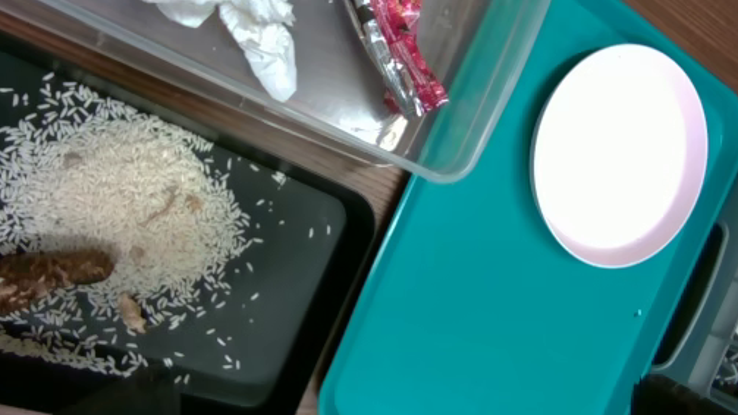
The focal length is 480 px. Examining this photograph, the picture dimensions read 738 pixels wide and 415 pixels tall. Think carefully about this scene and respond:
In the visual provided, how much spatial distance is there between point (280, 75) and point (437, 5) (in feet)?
0.414

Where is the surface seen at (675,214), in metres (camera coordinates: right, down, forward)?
(0.284, 0.006, 0.417)

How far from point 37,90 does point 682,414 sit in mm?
335

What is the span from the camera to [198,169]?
0.313 m

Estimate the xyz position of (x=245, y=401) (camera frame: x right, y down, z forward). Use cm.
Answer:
(-8.7, 13.8, 34.1)

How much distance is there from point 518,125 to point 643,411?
0.316 metres

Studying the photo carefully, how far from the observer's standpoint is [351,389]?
1.189 ft

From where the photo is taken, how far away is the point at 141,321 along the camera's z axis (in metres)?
0.316

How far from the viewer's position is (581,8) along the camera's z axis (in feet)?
1.242

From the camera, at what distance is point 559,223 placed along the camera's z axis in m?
0.388

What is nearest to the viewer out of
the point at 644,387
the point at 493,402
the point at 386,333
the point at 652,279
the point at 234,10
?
the point at 644,387

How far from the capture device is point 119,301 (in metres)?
0.311

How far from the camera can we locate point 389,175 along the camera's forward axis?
1.161 feet

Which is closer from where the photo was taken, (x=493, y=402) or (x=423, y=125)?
(x=423, y=125)

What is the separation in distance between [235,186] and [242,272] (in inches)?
2.28

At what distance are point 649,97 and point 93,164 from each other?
425 mm

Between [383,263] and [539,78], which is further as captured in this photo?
[539,78]

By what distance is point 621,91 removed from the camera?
390 millimetres

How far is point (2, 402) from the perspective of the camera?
0.938 ft

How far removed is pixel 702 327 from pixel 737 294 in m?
0.042

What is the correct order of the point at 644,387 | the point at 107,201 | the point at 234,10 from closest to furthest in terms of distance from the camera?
the point at 644,387
the point at 234,10
the point at 107,201

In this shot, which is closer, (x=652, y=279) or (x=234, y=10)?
(x=234, y=10)

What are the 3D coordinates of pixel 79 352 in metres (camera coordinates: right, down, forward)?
(-0.181, 0.092, 0.310)
